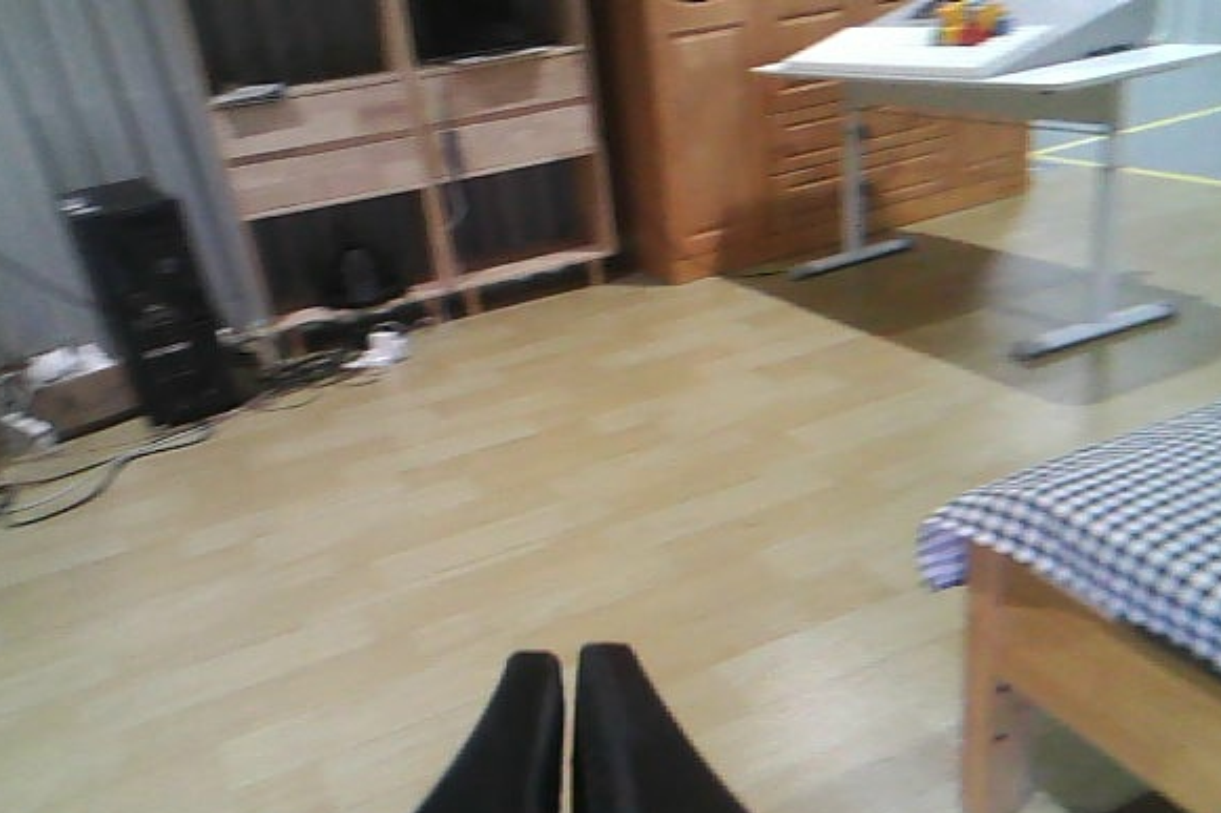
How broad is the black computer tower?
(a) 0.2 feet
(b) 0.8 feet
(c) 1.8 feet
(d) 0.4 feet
(b) 0.8 feet
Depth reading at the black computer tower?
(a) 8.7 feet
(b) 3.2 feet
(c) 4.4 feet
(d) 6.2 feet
(a) 8.7 feet
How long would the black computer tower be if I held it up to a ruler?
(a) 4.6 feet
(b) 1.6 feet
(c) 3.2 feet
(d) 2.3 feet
(d) 2.3 feet
